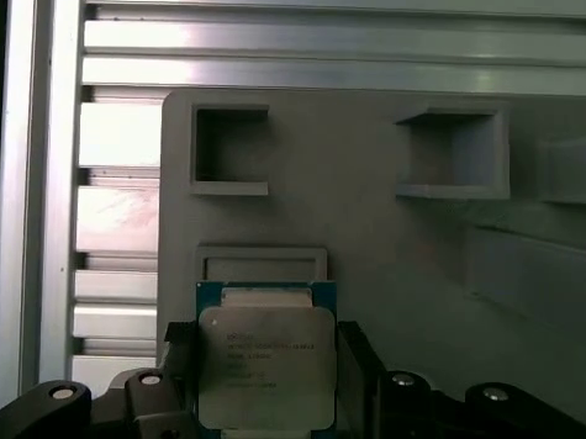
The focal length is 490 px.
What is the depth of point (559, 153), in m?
0.216
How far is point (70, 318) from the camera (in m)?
0.231
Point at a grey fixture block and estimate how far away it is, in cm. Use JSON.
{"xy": [458, 141], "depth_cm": 22.0}
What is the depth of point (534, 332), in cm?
22.5
